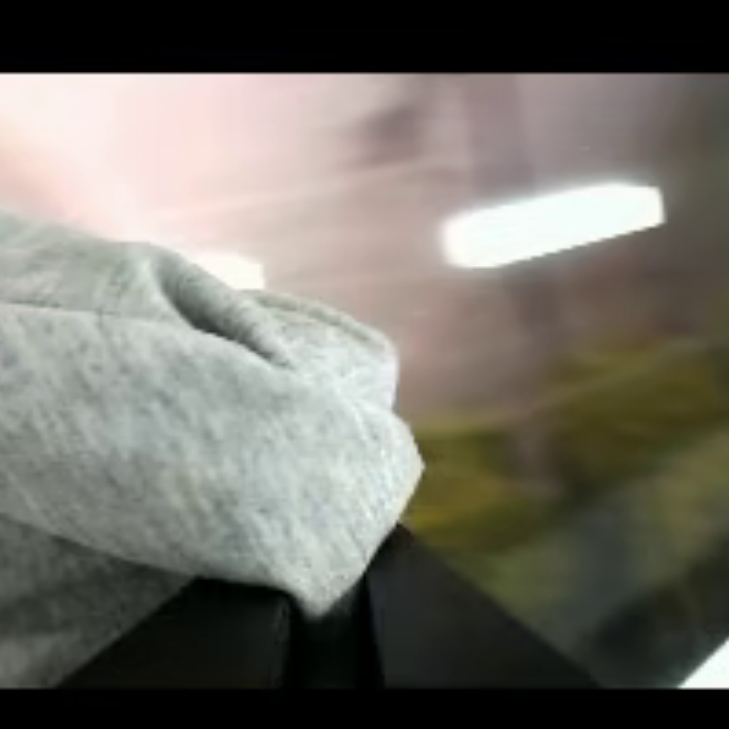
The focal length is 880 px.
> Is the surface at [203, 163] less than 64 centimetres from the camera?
yes
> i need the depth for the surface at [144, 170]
45.2 centimetres
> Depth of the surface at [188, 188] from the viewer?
46.6 centimetres
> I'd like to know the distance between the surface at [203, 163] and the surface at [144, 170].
3.5 centimetres
